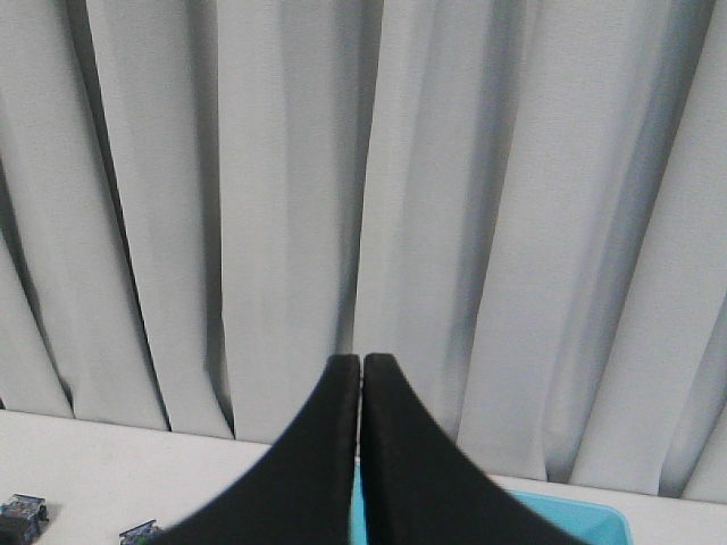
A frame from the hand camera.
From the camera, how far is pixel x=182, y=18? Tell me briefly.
It's roughly 440 mm from the lens.
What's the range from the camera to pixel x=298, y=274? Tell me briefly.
515 mm, roughly.
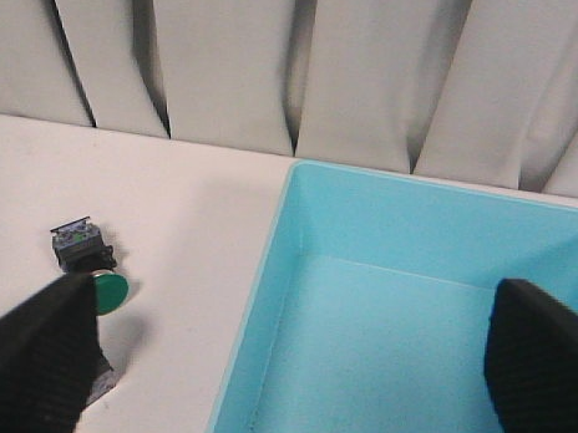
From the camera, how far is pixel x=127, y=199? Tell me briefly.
It's roughly 566 mm from the lens.
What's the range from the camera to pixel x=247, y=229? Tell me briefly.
549 mm, roughly.
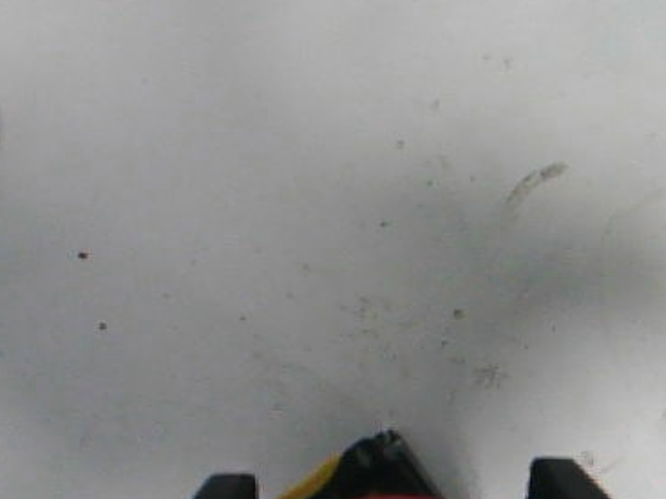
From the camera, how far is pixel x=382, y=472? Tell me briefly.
It's roughly 161 mm from the lens.
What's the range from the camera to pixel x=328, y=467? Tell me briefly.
151 mm, roughly.
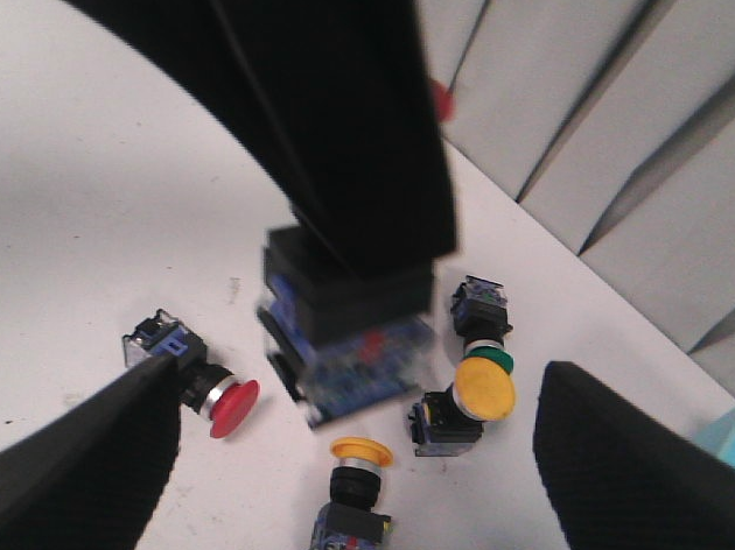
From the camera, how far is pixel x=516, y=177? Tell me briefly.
It's roughly 579 mm from the lens.
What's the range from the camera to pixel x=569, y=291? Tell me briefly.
536 mm, roughly.
